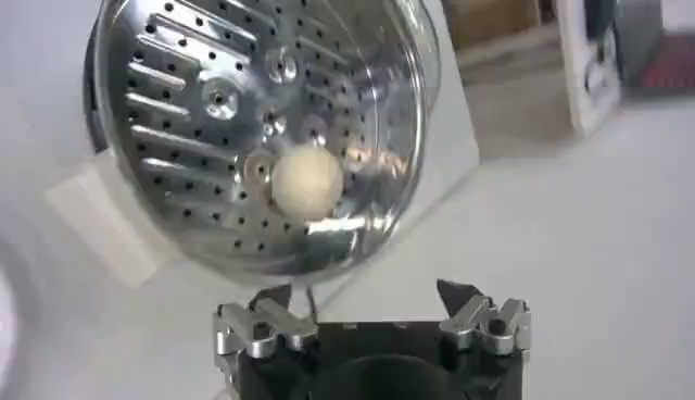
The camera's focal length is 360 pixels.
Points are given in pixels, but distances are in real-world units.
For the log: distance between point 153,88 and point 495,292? 16.9 inches
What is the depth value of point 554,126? 34.9 inches
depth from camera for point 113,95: 10.1 inches
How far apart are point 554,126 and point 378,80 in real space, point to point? 26.7 inches
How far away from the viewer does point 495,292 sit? 17.5 inches
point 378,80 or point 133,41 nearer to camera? point 133,41
